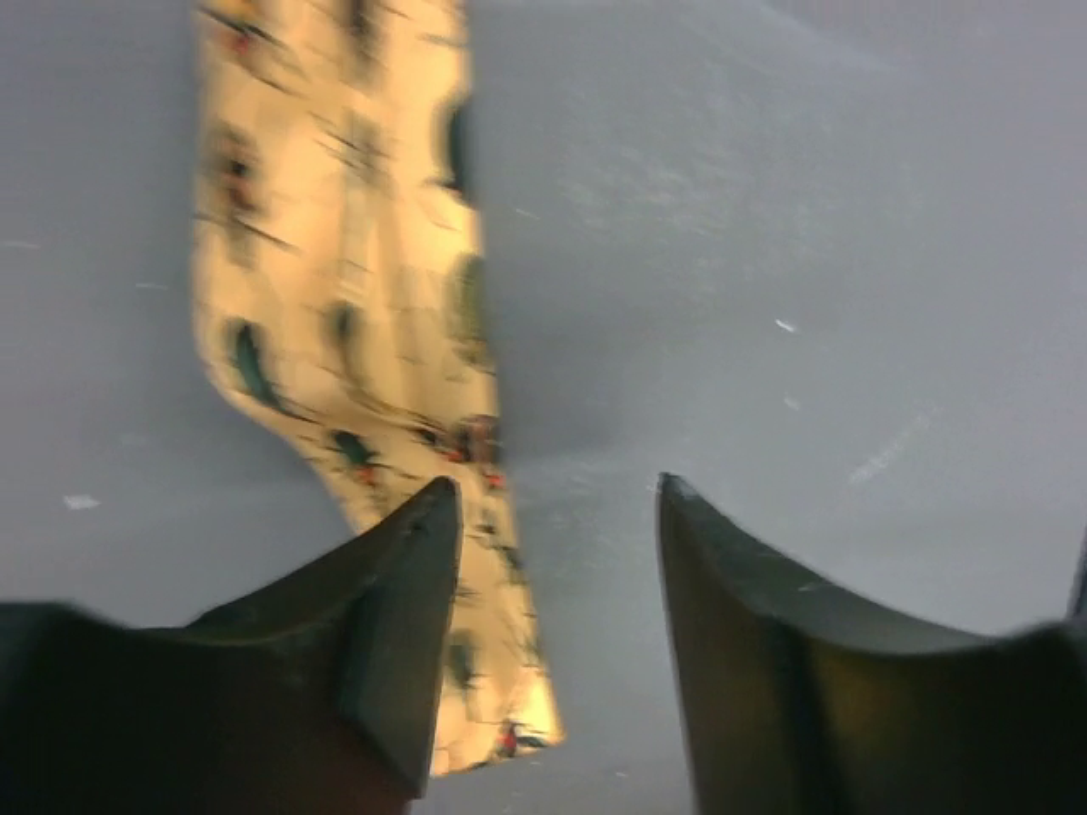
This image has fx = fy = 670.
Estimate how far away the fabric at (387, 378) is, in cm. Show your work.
Actual size: about 6.1 cm
Edge pixels: (230, 400), (491, 365)
Size in the image = sqrt((491 - 230)^2 + (400 - 365)^2) = 263 px
Distance from the camera = focal length * actual size / size in the image = 670 * 6.1 / 263 = 15.5 cm
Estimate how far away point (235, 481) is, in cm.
17.0
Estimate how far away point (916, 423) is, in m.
0.184
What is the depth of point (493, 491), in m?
0.173
